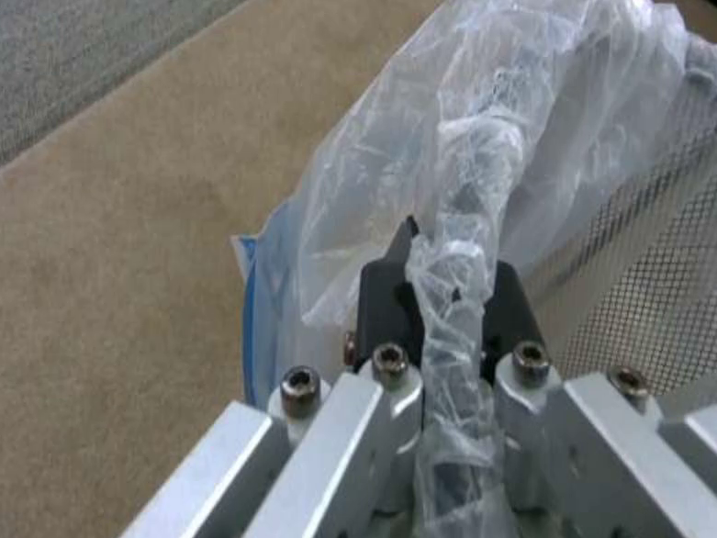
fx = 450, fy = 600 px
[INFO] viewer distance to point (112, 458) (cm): 39.1
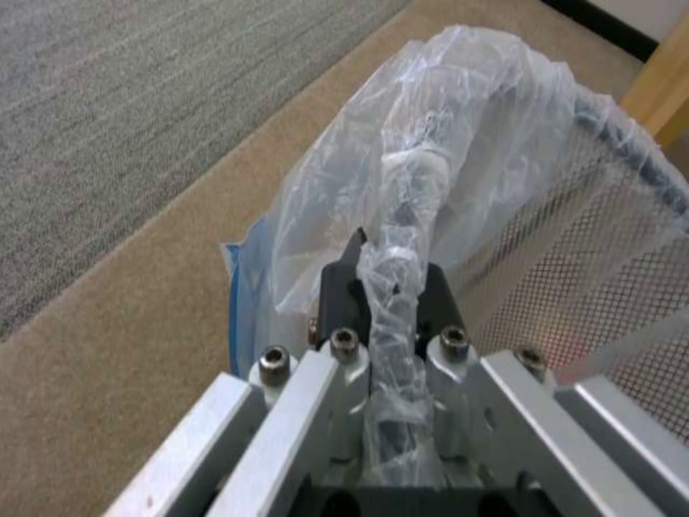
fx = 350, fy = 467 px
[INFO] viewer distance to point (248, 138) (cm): 54.5
